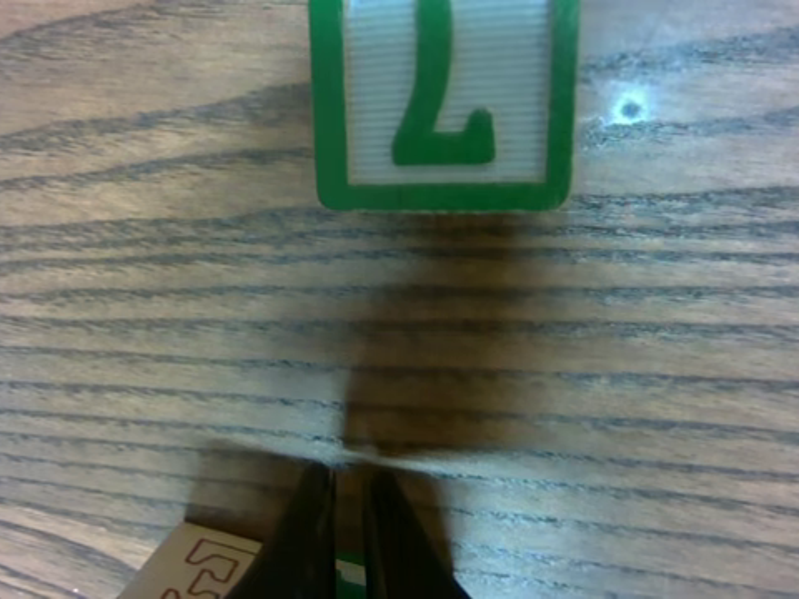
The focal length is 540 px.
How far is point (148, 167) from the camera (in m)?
0.102
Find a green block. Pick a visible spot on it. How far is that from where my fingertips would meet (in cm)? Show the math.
Where the fingertips would meet: at (365, 495), depth ~ 9.5 cm
Green block: at (443, 74), depth ~ 6.0 cm
Forward = object depth - fingertip depth = 6.0 - 9.5 = -3.5 cm
Right of the fingertips ~ 0.9 cm
Down from the fingertips ~ -6.0 cm
Distance = sqrt(forward**2 + right**2 + down**2) = sqrt((-3.5)**2 + 0.9**2 + (-6.0)**2) = 7.0 cm
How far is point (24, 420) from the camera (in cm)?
12.3
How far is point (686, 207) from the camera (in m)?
0.085
